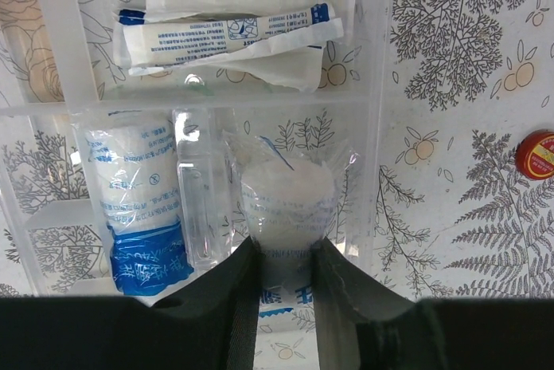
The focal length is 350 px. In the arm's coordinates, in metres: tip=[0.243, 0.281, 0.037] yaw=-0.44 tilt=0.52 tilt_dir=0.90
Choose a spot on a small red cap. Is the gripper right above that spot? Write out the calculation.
Small red cap: at (542, 155)
Spot straight below the gripper: (287, 237)
Gap right in the image ≈ 0.139 m
Gap up in the image ≈ 0.024 m
Image right, in the arm's axes = (cos(yaw), sin(yaw)) = (cos(-0.44), sin(-0.44)) = (0.905, -0.426)
Image up, in the arm's axes = (-sin(yaw), cos(yaw)) = (0.426, 0.905)
Move = gap right * image right + gap up * image up = 0.139 * (0.905, -0.426) + 0.024 * (0.426, 0.905) = (0.136, -0.037) m
New position = tip + move = (0.243, 0.281) + (0.136, -0.037) = (0.379, 0.244) m
Length of the move = sqrt(0.136^2 + (-0.037)^2) = 0.141 m
Lined up (within 0.02 m)? 0.141 >= 0.02, so no
